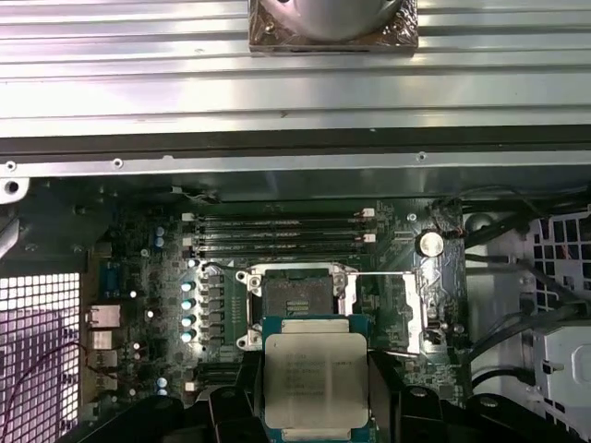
<question>How far apart, point to point, are the point at [488, 248] and the point at [201, 272]? Use m. Number only.</question>
<answer>0.253</answer>
<question>Which sits closer to the camera, the point at [201, 272] or the point at [110, 198], in this frame?</question>
<answer>point at [110, 198]</answer>
<question>Estimate the distance from the camera to the point at [488, 248]. Use m. Number only.</question>
<answer>0.326</answer>
<question>Given 0.4 m, is the point at [330, 199] nearer the camera than that? (Y/N)</question>
<answer>Y</answer>
<question>What's the spatial distance between the point at [545, 79] and the point at [110, 198]? Use m. Number only.</question>
<answer>0.399</answer>
<question>Depth of the point at [357, 22] from the viewer? Use m. Number only.</question>
<answer>0.321</answer>
<question>How far is it from the point at [357, 22] over to the point at [526, 341]? Use m. Number only.</question>
<answer>0.318</answer>
<question>Is the point at [526, 341] at less than 0.2 m from the camera? (Y/N)</question>
<answer>N</answer>
